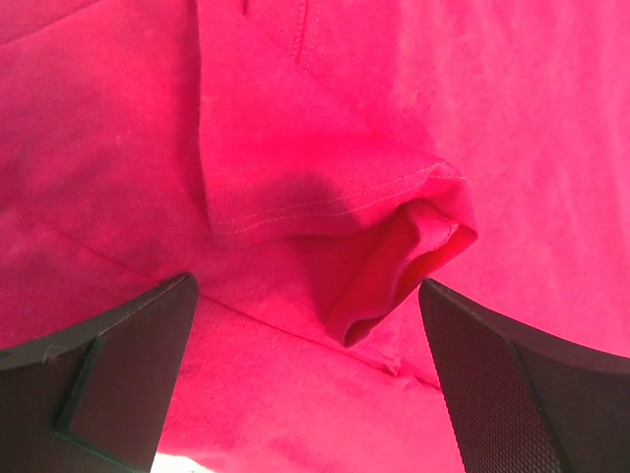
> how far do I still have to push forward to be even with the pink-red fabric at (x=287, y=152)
3.5cm
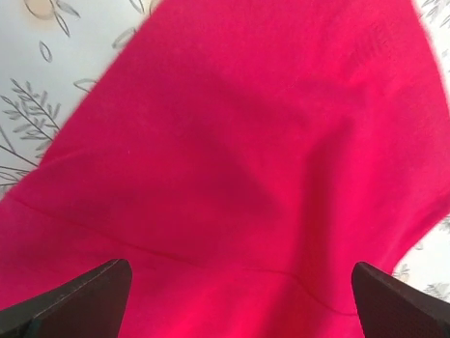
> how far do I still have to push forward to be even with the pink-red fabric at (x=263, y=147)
5.6cm
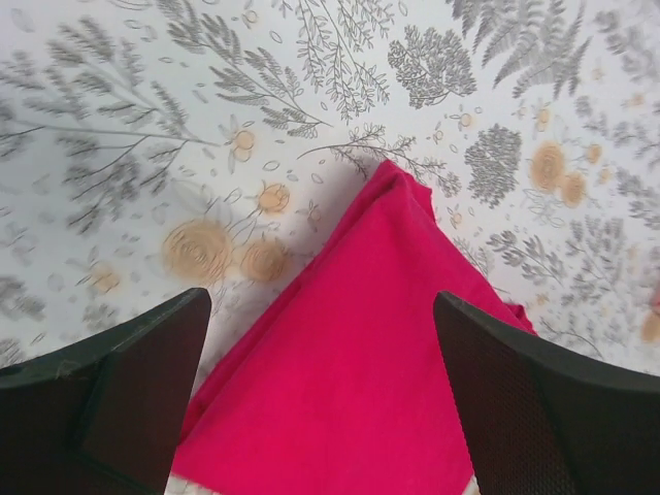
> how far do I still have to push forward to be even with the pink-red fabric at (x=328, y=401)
0.8cm
